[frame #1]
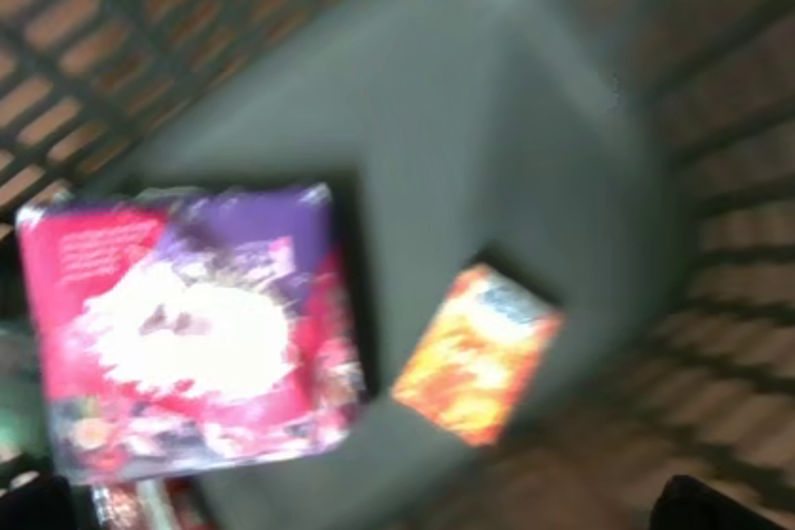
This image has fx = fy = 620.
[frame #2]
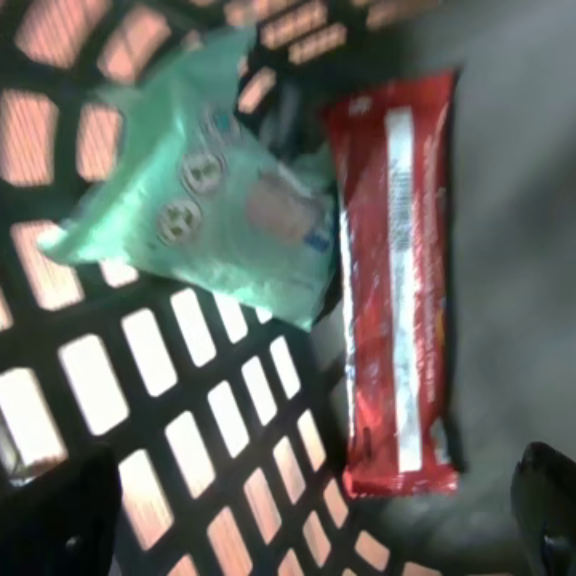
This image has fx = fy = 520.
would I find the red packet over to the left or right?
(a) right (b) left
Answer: (a)
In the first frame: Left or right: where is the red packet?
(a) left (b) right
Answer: (a)
